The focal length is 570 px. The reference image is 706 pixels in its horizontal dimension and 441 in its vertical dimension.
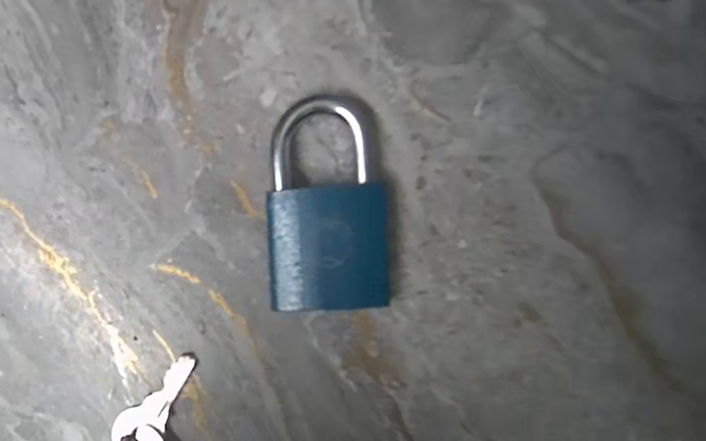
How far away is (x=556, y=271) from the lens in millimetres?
136

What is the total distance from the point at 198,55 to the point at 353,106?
0.120ft

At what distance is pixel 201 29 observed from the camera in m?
0.13

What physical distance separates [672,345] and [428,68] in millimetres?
71

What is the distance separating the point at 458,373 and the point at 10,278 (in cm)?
10.8

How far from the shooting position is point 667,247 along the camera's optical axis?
0.450 feet

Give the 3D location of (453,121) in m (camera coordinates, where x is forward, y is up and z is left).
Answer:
(0.134, 0.019, -0.018)

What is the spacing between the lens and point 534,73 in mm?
136

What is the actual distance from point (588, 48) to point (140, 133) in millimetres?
93

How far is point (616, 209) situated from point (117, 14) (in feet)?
0.37

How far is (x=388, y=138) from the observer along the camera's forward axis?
0.13 m

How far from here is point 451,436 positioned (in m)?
0.13

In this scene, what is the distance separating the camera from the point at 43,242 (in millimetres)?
126

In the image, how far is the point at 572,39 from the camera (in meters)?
0.14

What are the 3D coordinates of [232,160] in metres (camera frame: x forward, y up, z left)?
(0.130, 0.013, 0.028)

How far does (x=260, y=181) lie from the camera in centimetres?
13.1

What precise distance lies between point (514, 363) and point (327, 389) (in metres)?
0.04

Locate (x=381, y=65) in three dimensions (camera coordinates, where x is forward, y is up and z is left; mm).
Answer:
(133, 30, -4)
